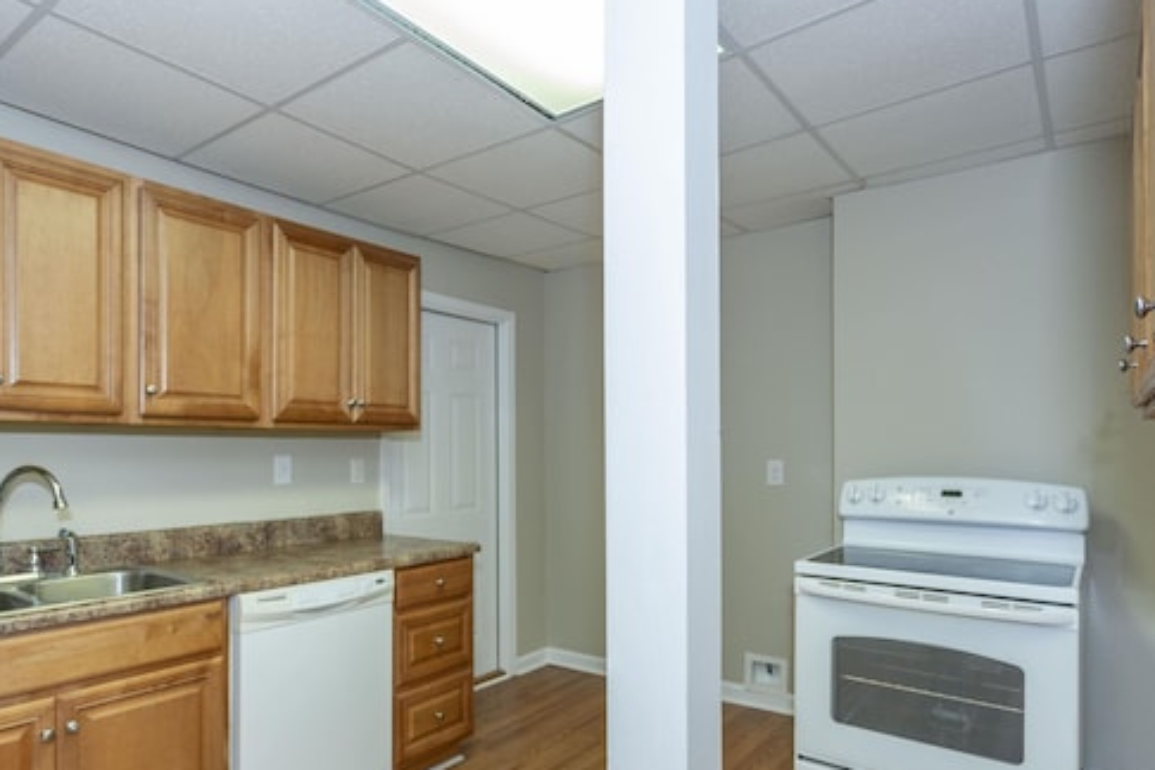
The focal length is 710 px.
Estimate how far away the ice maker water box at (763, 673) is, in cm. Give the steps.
Opposite edges: (743, 673), (789, 673)
Physical span ≈ 21.8 cm
Apparent span = 789 - 743 = 46 px
Distance = focal length * physical span / apparent span = 710 * 21.8 / 46 = 336.5 cm
